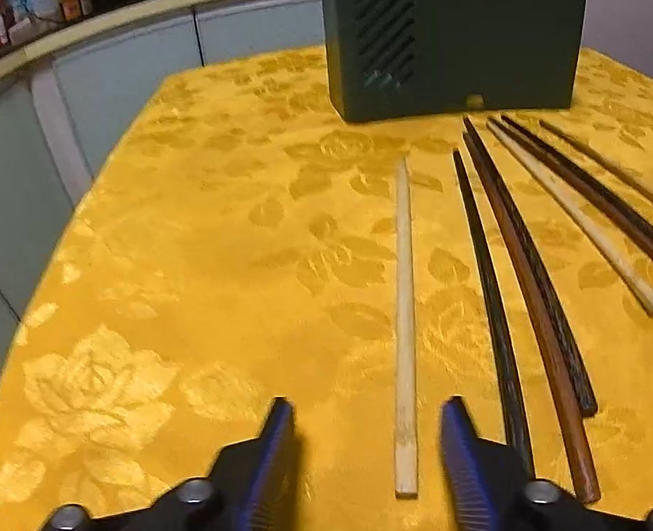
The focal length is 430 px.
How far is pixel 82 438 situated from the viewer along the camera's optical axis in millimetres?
135

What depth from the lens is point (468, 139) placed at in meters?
0.277

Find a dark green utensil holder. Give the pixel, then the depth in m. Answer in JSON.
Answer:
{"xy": [449, 41], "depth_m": 0.279}

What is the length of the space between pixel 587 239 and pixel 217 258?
0.185m

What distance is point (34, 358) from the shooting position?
168 millimetres

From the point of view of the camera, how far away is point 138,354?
0.539 ft

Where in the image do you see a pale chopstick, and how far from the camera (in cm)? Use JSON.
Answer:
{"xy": [404, 322], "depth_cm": 16.3}

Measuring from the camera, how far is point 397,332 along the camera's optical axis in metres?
0.159

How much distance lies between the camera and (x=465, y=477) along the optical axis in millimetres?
86

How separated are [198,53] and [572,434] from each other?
1.013 m

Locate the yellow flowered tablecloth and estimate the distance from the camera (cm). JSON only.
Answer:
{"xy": [168, 258], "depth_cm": 21.1}

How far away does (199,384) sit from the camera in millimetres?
151

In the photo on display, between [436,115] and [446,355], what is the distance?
231 millimetres

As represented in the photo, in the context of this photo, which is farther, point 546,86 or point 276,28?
point 276,28

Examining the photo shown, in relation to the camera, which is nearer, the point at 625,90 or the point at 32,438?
the point at 32,438

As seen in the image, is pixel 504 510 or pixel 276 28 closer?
pixel 504 510

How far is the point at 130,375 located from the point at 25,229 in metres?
0.877

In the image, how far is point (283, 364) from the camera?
154mm

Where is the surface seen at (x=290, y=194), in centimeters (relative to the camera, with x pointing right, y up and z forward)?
(-2.1, 4.0, 24.4)

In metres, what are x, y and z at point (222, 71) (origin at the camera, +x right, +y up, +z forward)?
(-0.133, 0.244, 0.496)
